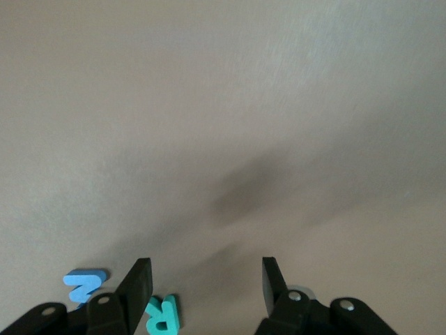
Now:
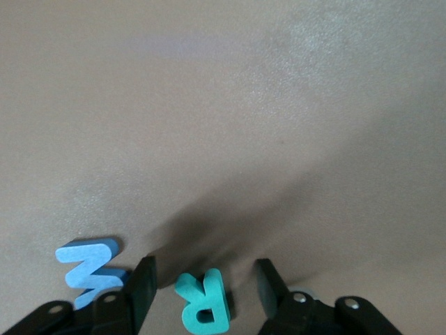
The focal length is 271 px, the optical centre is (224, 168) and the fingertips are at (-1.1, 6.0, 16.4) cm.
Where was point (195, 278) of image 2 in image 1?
[157, 300]
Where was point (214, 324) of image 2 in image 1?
[167, 331]
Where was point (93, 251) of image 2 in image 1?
[88, 279]
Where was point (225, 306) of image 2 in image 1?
[175, 320]
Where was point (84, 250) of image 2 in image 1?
[83, 278]
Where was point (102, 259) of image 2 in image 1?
[94, 285]
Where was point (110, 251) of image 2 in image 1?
[100, 280]
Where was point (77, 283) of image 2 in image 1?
[77, 299]
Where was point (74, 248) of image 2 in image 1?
[76, 276]
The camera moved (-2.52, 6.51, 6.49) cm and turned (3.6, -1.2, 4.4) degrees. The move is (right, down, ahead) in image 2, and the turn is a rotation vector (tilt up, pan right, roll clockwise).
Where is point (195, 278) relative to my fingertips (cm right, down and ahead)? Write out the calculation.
Same point in image 1: (157, 300)
Lens distortion: small
With the camera's turn undone = (157, 300) rotated by (-3.6, 1.2, -4.4) degrees = (172, 326)
Shift in y = 326 − 278 = 48 px
Pixels from centre = 326 − 168 = 158 px
Depth = (focal length × move down − pixels from centre × move ahead) ÷ shift = (271 × 6.51 − 158 × 6.49) ÷ 48 = (1764.21 − 1025.42) ÷ 48 = 738.79 ÷ 48 = 15.4 cm
Right of the camera = (x − centre x) × depth ÷ focal length = (195 − 224) × 15.4 ÷ 271 = -1.6 cm
Down from the camera = (y − centre y) × depth ÷ focal length = (278 − 168) × 15.4 ÷ 271 = 6.3 cm
Offset = (right, down, depth) − fingertips = (-1.6, 6.3, 15.4) − (-1.1, 6.0, 16.4) = (-0.5, 0.3, -1.0) cm
Between the fingers? yes
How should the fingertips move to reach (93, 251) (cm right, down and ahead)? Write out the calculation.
Same point in image 1: (88, 279)
Lens distortion: small
With the camera's turn undone = (88, 279) rotated by (-3.6, 1.2, -4.4) degrees = (101, 308)
Shift in y = 308 − 251 = 57 px
Pixels from centre = 308 − 168 = 140 px
Depth = (focal length × move down − pixels from centre × move ahead) ÷ shift = (271 × 6.51 − 140 × 6.49) ÷ 57 = (1764.21 − 908.6) ÷ 57 = 855.61 ÷ 57 = 15.0 cm
Right of the camera = (x − centre x) × depth ÷ focal length = (93 − 224) × 15.0 ÷ 271 = -7.3 cm
Down from the camera = (y − centre y) × depth ÷ focal length = (251 − 168) × 15.0 ÷ 271 = 4.6 cm
Offset = (right, down, depth) − fingertips = (-7.3, 4.6, 15.0) − (-1.1, 6.0, 16.4) = (-6.2, -1.4, -1.4) cm
Between the fingers? no
